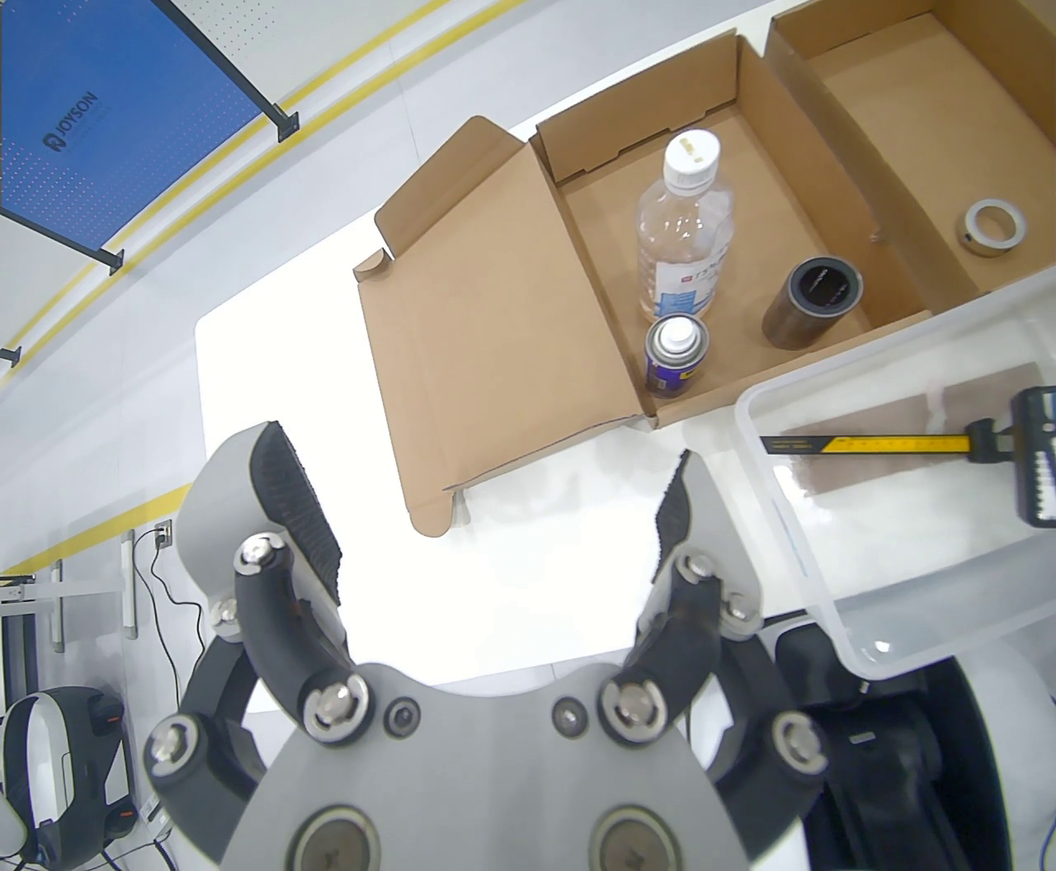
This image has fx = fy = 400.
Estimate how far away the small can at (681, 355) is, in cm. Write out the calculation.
Actual size ~ 4.1 cm
Endpoints: (645, 355), (704, 355)
Size in the image = 704 - 645 = 59 px
Distance = focal length * actual size / size in the image = 400 * 4.1 / 59 = 27.8 cm
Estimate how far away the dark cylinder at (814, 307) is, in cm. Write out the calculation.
Actual size ~ 4.8 cm
Endpoints: (788, 278), (831, 326)
Size in the image = sqrt((831 - 788)**2 + (326 - 278)**2) = 64 px
Distance = focal length * actual size / size in the image = 400 * 4.8 / 64 = 30.0 cm
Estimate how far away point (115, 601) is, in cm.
175.9
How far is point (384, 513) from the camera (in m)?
0.461
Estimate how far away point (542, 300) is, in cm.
37.4
